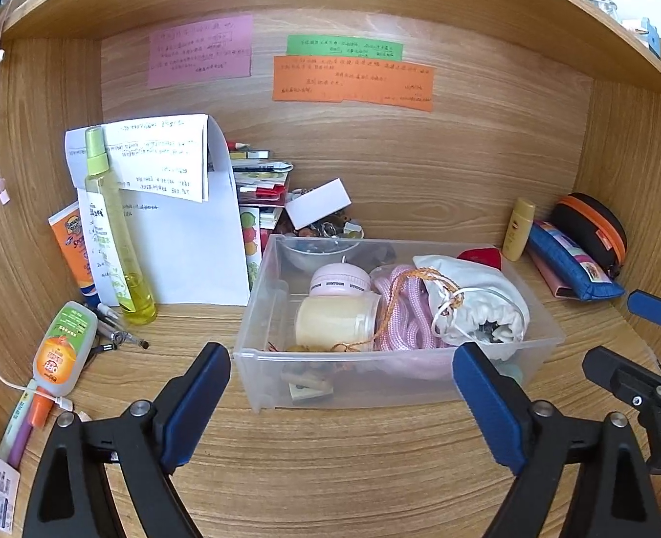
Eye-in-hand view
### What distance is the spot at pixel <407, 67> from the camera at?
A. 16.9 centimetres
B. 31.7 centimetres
B

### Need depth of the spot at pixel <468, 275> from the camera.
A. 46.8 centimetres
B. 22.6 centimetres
B

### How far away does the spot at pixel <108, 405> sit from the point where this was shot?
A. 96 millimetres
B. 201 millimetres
B

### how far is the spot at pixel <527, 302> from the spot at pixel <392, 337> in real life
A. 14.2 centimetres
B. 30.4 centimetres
A

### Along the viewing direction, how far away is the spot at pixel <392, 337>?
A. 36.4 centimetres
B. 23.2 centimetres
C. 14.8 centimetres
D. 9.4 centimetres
B

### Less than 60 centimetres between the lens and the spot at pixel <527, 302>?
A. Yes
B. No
A

